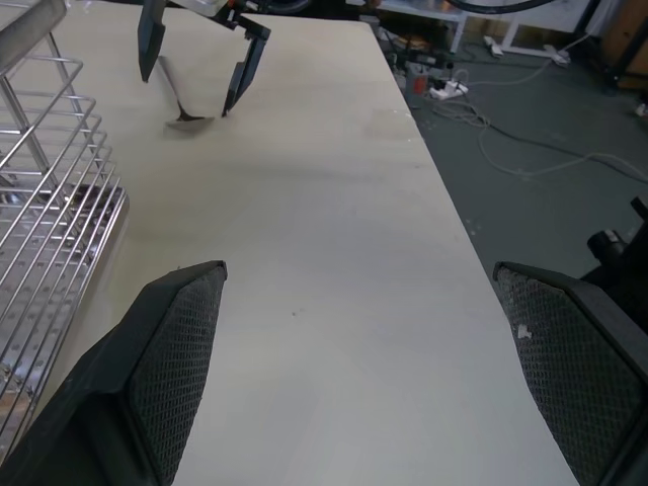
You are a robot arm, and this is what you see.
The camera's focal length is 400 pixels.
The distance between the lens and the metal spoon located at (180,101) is 409mm.
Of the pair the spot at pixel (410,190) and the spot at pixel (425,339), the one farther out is the spot at pixel (410,190).
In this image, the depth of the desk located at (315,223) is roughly 311mm.
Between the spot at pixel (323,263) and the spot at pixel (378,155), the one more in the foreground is the spot at pixel (323,263).
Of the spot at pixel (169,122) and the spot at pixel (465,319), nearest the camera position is the spot at pixel (465,319).
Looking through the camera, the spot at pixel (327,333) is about 245mm away.
